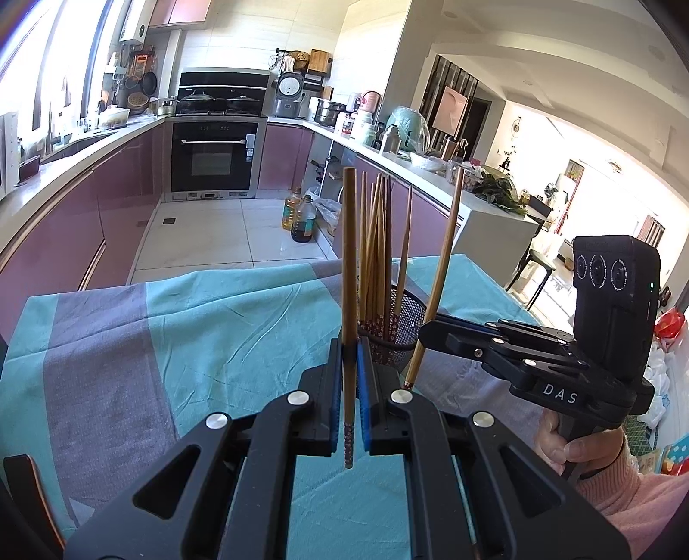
Input: What distance is point (x=257, y=147) from the camera at, in metres? Roughly is fine.
Output: 2.0 metres
Input: What distance is point (x=376, y=269) from the camera at, in metres? Roughly is fine.
Output: 0.3 metres
Input: What distance is point (x=296, y=231) from the camera at, in metres? Roughly is fine.
Output: 1.9 metres
Input: What distance is point (x=272, y=276) from the camera at, in metres? Roughly is fine.
Output: 0.4 metres
Input: What distance is point (x=262, y=179) from the camera at, in metres? Roughly is fine.
Output: 2.2 metres
Input: What distance is point (x=278, y=174) from the camera at, in metres? Roughly is fine.
Output: 2.3 metres
Input: I'd like the distance from the camera to point (x=319, y=55). Measure in metres. Roughly is fine.
Output: 2.0 metres
Input: How far is it from point (x=296, y=231) over to point (x=257, y=147), in metres? Roughly is fine.
Output: 0.9 metres
